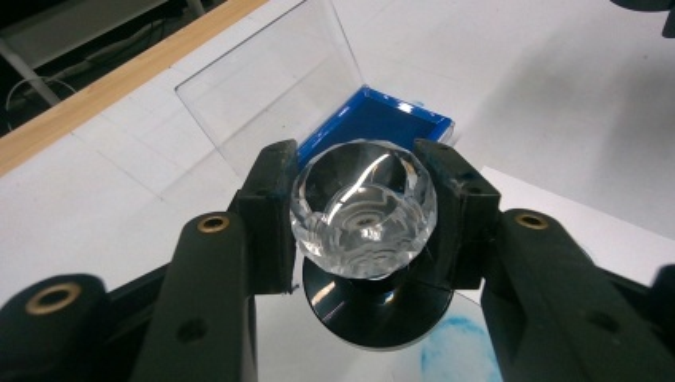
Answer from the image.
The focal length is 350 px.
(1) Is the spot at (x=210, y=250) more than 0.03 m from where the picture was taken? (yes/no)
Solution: Yes
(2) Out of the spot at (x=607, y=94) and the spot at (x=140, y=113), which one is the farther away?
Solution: spot at (x=140, y=113)
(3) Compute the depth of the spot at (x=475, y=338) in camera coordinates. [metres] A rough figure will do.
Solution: 0.19
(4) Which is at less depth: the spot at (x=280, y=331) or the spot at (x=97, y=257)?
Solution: spot at (x=280, y=331)
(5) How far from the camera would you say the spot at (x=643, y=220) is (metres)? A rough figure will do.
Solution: 0.22
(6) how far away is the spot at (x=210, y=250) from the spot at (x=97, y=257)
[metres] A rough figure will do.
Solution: 0.23
